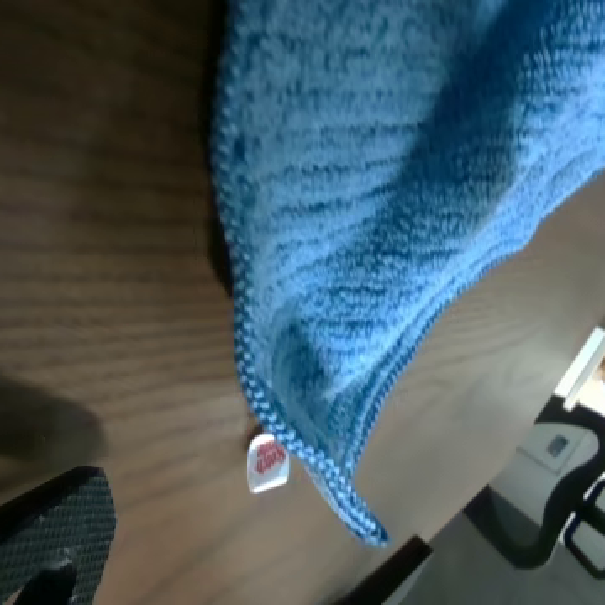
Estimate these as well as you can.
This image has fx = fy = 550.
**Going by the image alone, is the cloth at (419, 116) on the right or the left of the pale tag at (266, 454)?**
right

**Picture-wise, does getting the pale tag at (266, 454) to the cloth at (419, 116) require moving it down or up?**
up

